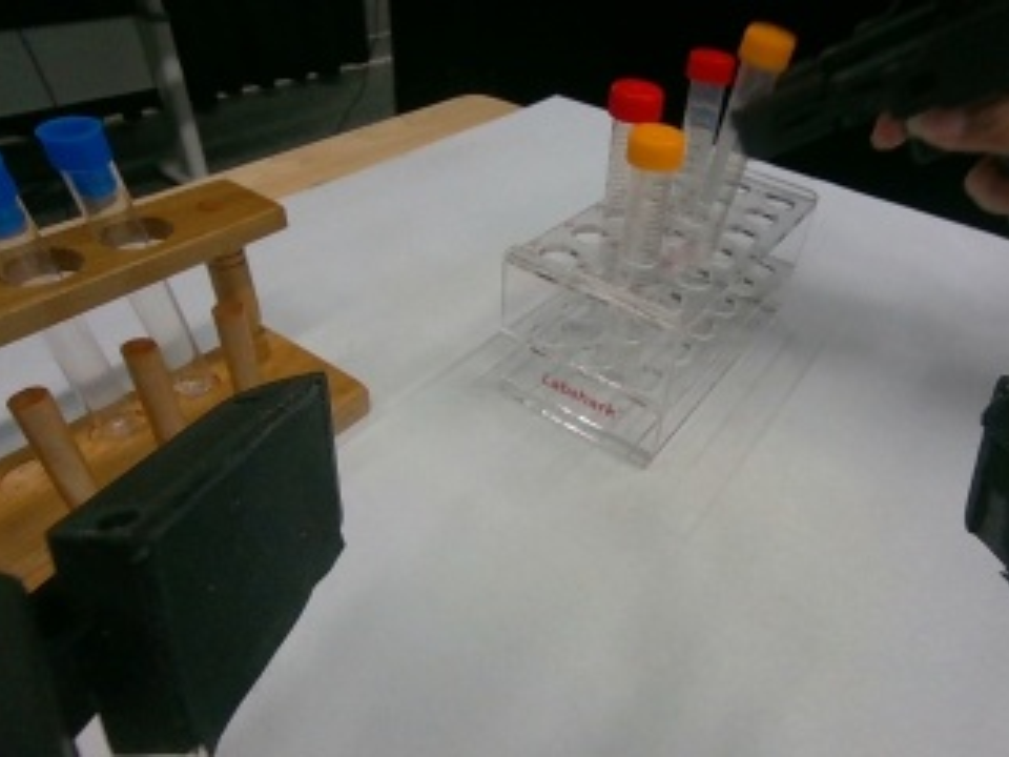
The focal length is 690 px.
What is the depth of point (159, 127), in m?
1.910
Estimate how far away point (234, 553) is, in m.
0.070
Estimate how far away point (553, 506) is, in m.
0.267
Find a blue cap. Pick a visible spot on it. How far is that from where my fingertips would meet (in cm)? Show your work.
Where the fingertips would meet: pixel (648, 424), depth ≈ 11.4 cm
Blue cap: pixel (70, 134), depth ≈ 20.1 cm
Forward = object depth - fingertip depth = 20.1 - 11.4 = 8.7 cm
Right of the fingertips ≈ -16.3 cm
Down from the fingertips ≈ -8.0 cm
Straight-line distance = sqrt(forward^2 + right^2 + down^2) = sqrt(8.7^2 + (-16.3)^2 + (-8.0)^2) = 20.1 cm
